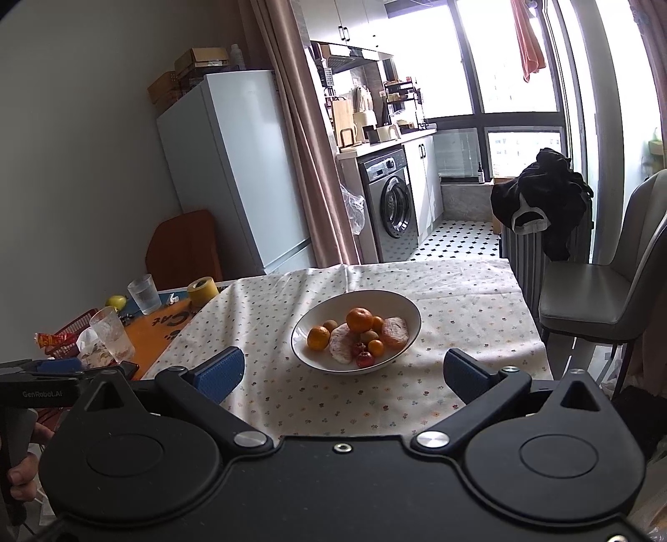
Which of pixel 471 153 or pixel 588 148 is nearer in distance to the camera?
pixel 588 148

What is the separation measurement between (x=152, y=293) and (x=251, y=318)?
0.406 meters

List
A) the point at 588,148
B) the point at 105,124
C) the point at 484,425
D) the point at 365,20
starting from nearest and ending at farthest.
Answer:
the point at 484,425, the point at 105,124, the point at 588,148, the point at 365,20

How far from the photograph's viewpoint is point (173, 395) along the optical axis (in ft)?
0.231

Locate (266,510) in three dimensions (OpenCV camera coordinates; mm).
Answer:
(-12, 37, 38)

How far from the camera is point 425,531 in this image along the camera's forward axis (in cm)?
3.3

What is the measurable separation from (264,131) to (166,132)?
53.8cm

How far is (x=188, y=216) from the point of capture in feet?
4.398

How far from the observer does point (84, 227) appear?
3.453 ft

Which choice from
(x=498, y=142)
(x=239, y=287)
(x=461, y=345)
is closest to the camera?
(x=461, y=345)

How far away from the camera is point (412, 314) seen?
0.490 meters

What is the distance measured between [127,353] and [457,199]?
2915mm

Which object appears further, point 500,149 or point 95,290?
point 500,149

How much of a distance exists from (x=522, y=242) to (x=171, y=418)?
4.763ft

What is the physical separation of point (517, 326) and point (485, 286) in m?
0.133

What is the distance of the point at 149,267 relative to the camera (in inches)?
53.19

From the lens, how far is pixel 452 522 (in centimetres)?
3.4

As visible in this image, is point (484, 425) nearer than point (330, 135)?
Yes

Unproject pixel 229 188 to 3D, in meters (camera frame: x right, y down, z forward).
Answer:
(-0.462, -0.353, 1.185)

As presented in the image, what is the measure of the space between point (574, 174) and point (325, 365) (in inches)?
48.49

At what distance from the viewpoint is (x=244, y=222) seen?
123.4 cm

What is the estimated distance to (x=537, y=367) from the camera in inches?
13.80

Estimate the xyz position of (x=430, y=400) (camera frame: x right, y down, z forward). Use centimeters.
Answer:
(11.4, 16.3, 36.6)
